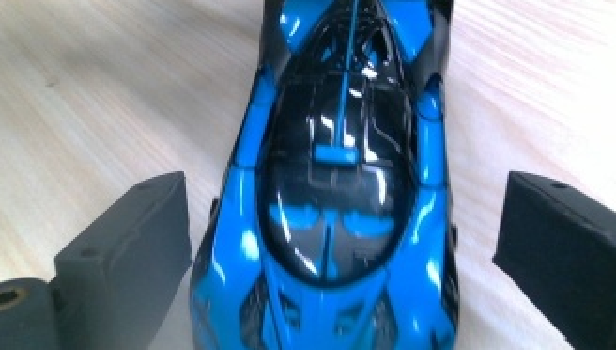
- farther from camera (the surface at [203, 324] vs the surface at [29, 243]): The surface at [29, 243]
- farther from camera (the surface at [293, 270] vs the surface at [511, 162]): The surface at [511, 162]
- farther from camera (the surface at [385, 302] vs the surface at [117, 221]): The surface at [385, 302]
